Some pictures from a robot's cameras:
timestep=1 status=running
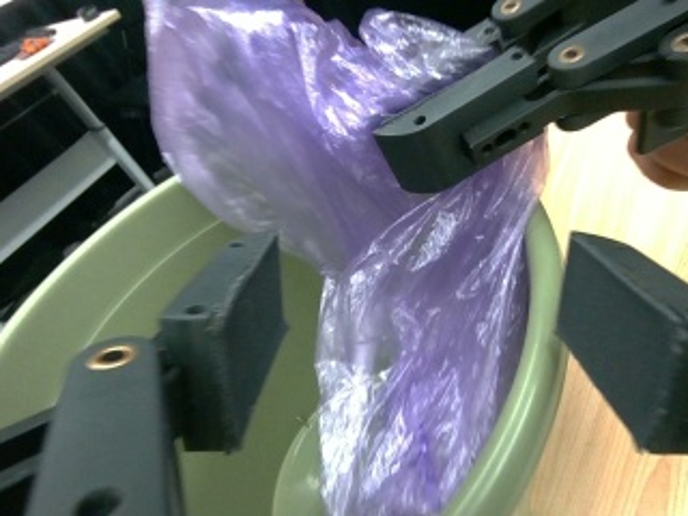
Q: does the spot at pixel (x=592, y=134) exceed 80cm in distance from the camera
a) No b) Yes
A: a)
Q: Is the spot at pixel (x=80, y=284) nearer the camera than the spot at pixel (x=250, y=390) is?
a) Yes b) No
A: b)
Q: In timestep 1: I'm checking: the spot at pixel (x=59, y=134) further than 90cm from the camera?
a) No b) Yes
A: b)
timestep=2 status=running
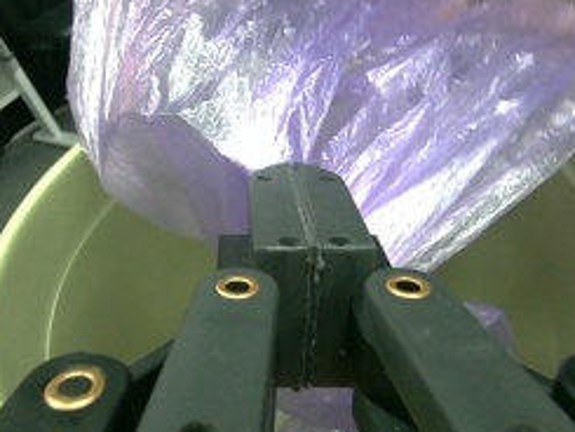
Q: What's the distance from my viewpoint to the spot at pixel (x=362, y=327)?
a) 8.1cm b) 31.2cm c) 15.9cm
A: a)
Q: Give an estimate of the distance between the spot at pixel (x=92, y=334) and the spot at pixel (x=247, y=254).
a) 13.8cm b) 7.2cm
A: a)
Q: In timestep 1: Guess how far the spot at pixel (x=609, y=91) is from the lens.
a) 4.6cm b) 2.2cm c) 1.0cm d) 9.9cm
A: d)
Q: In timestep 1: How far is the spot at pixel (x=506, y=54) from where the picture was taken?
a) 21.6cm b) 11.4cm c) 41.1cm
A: b)
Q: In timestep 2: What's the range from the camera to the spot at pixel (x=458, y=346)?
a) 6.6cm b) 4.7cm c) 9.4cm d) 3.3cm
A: a)
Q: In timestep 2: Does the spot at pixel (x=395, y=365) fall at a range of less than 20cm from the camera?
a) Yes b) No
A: a)
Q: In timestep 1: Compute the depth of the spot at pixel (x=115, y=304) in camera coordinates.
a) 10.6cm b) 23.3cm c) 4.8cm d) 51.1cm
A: b)
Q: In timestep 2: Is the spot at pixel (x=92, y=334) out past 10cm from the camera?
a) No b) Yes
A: b)
